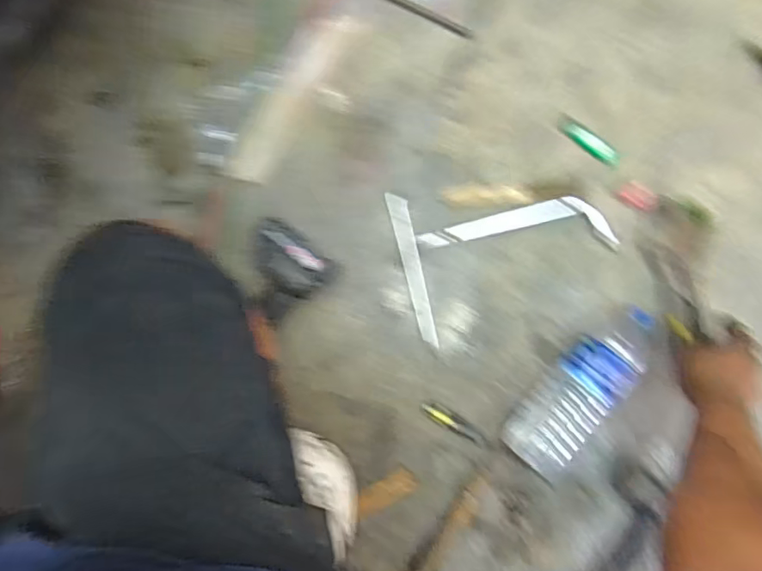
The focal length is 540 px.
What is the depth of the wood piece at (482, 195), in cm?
77.8
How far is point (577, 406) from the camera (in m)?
0.700
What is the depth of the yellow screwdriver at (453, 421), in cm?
76.4
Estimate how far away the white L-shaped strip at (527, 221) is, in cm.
76.6
